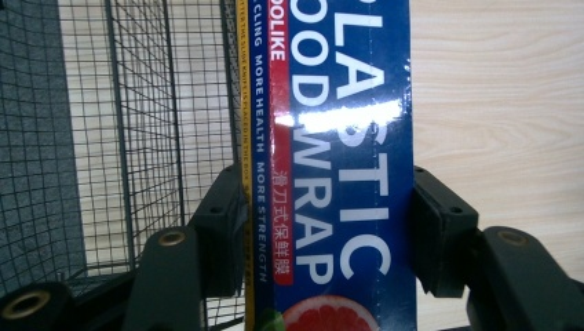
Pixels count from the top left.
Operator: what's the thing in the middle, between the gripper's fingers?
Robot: a box of plastic food wrap
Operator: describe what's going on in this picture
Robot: a gripper with dark fingers is on either side of a blue box of plastic food wrap with big white lettering and a cut citrus fruit printed on it. there's dark wire mesh on the left, and a pale wood-grain surface underneath.
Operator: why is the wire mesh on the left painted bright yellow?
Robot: it isn't yellow, the wire mesh is black or dark grey.
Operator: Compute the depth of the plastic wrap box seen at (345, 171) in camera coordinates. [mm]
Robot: Around 80mm.
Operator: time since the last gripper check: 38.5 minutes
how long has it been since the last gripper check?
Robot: 38.5 minutes
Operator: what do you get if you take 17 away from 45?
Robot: 45 minus 17 is 28.
